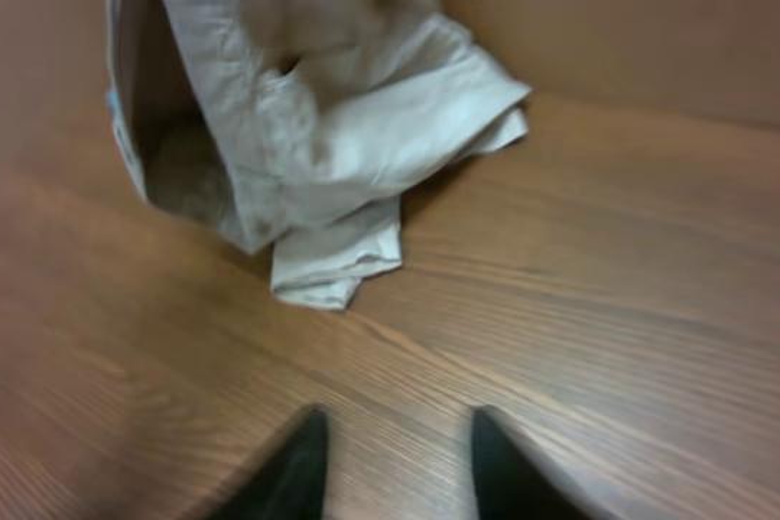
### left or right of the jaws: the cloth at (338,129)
left

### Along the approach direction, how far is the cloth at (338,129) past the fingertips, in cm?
roughly 41.8 cm

